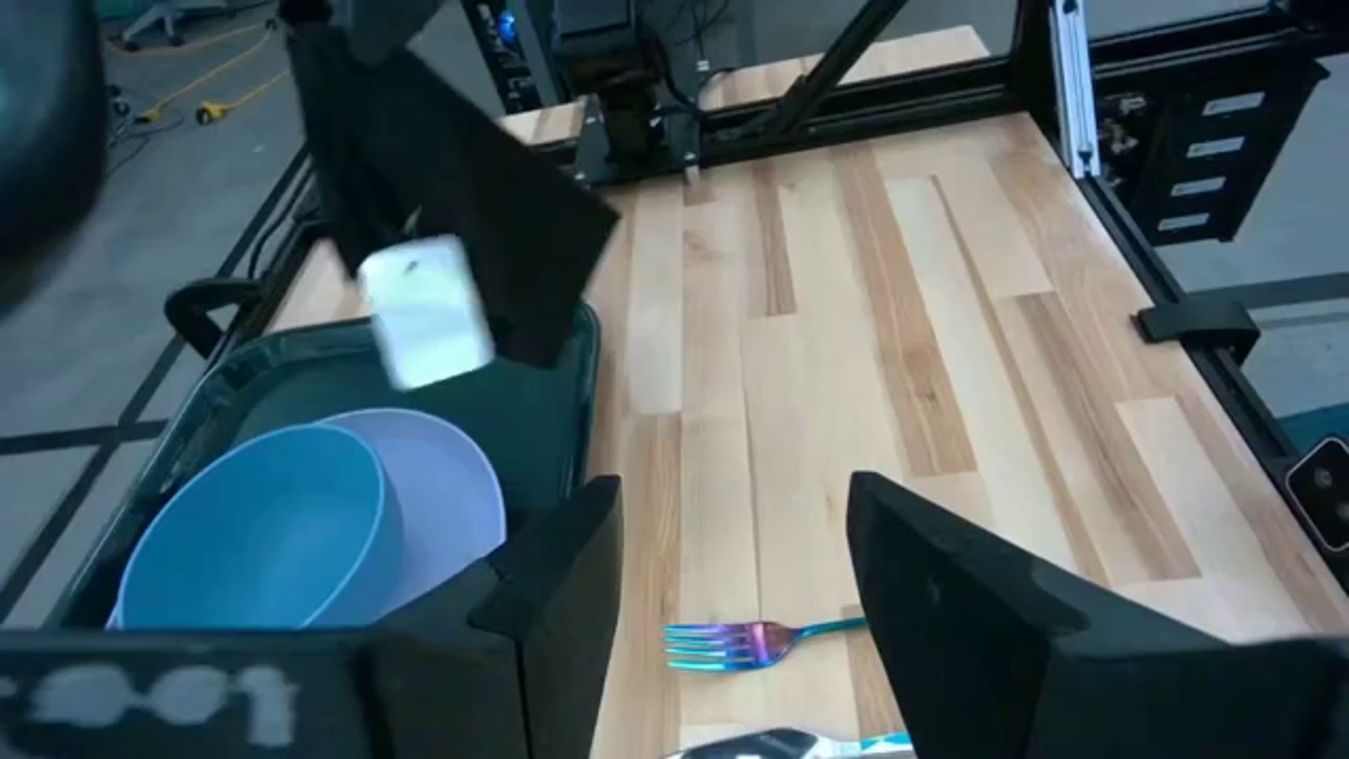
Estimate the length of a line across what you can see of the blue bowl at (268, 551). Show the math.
Real size ≈ 15.0 cm
Edge pixels: (149, 528), (402, 525)
Apparent size = sqrt((402 - 149)^2 + (528 - 525)^2) = 253 px
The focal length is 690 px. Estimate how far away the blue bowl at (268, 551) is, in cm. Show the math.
Distance from the camera = focal length * real size / apparent size = 690 * 15.0 / 253 = 40.9 cm
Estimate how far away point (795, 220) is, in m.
0.578
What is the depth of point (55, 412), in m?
2.073
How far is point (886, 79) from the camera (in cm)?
65.9
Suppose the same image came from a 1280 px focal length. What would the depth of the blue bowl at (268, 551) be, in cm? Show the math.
Distance from the camera = focal length * real size / apparent size = 1280 * 15.0 / 253 = 75.9 cm
